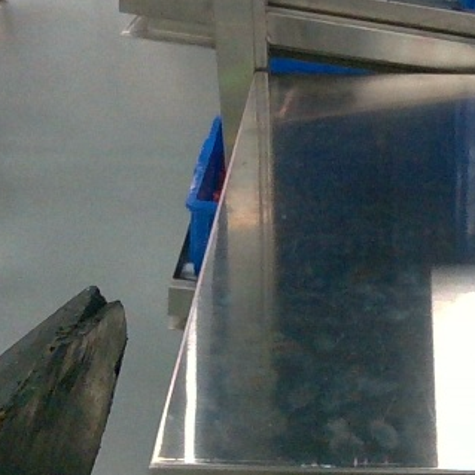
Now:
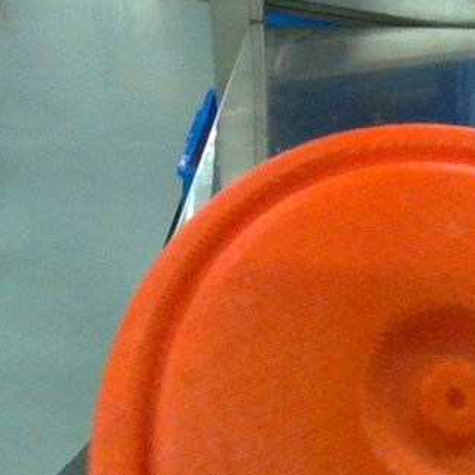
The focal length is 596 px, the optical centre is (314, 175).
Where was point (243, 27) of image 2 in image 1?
[248, 76]
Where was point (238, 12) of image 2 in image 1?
[244, 62]
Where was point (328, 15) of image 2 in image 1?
[329, 61]
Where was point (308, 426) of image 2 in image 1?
out of view
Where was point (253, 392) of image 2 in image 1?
out of view
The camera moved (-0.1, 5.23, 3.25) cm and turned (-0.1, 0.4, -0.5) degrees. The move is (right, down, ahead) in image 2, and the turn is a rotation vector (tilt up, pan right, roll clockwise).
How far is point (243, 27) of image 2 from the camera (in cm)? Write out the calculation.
In image 1: (248, 76)
Lens distortion: small
Corrected for the turn = (248, 76) rotated by (0.1, -0.4, 0.5) degrees = (245, 74)
Shift in y = 74 − 27 = 47 px
Pixels from centre = 74 − 175 = -101 px
Depth = (focal length × move down − pixels from centre × move ahead) ÷ shift = (596 × 5.23 − (-101) × 3.25) ÷ 47 = (3117.08 − (-328.25)) ÷ 47 = 3445.33 ÷ 47 = 73.3 cm
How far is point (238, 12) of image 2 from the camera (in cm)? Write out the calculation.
In image 1: (244, 62)
Lens distortion: small
Corrected for the turn = (244, 62) rotated by (0.1, -0.4, 0.5) degrees = (241, 60)
Shift in y = 60 − 12 = 48 px
Pixels from centre = 60 − 175 = -115 px
Depth = (focal length × move down − pixels from centre × move ahead) ÷ shift = (596 × 5.23 − (-115) × 3.25) ÷ 48 = (3117.08 − (-373.75)) ÷ 48 = 3490.83 ÷ 48 = 72.7 cm
